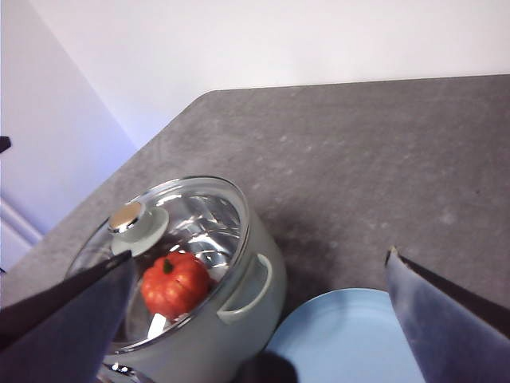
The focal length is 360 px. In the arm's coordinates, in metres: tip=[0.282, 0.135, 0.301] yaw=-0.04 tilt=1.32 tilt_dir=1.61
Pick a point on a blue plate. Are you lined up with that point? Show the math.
Blue plate: pixel (351, 336)
Spot straight below the gripper: below the picture
Gap right in the picture ~ 0.014 m
Gap up in the picture ~ 0.130 m
Picture right, in the arm's axes = (cos(yaw), sin(yaw)) = (cos(-0.04), sin(-0.04)) = (0.999, -0.040)
Picture up, in the arm's axes = (-sin(yaw), cos(yaw)) = (0.040, 0.999)
Move = gap right * picture right + gap up * picture up = 0.014 * (0.999, -0.040) + 0.130 * (0.040, 0.999) = (0.019, 0.129) m
Target = tip + move = (0.282, 0.135) + (0.019, 0.129) = (0.301, 0.264) m
Distance to move = sqrt(0.019**2 + 0.129**2) = 0.130 m
Lined up (within 0.02 m)? 0.130 >= 0.02, so no
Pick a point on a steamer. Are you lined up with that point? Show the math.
Steamer: pixel (243, 320)
Spot straight below the gripper: below the picture
Gap right in the picture ~ -0.082 m
Gap up in the picture ~ 0.119 m
Picture right, in the arm's axes = (cos(yaw), sin(yaw)) = (cos(-0.04), sin(-0.04)) = (0.999, -0.040)
Picture up, in the arm's axes = (-sin(yaw), cos(yaw)) = (0.040, 0.999)
Move = gap right * picture right + gap up * picture up = -0.082 * (0.999, -0.040) + 0.119 * (0.040, 0.999) = (-0.077, 0.122) m
Target = tip + move = (0.282, 0.135) + (-0.077, 0.122) = (0.205, 0.257) m
Distance to move = sqrt((-0.077)**2 + 0.122**2) = 0.144 m
Lined up (within 0.02 m)? 0.144 >= 0.02, so no
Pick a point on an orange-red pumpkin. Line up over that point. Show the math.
Orange-red pumpkin: pixel (176, 282)
Spot straight below the gripper: below the picture
Gap right in the picture ~ -0.161 m
Gap up in the picture ~ 0.177 m
Picture right, in the arm's axes = (cos(yaw), sin(yaw)) = (cos(-0.04), sin(-0.04)) = (0.999, -0.040)
Picture up, in the arm's axes = (-sin(yaw), cos(yaw)) = (0.040, 0.999)
Move = gap right * picture right + gap up * picture up = -0.161 * (0.999, -0.040) + 0.177 * (0.040, 0.999) = (-0.154, 0.183) m
Target = tip + move = (0.282, 0.135) + (-0.154, 0.183) = (0.128, 0.318) m
Distance to move = sqrt((-0.154)**2 + 0.183**2) = 0.239 m
Lined up before the move (within 0.02 m)? 0.239 >= 0.02, so no
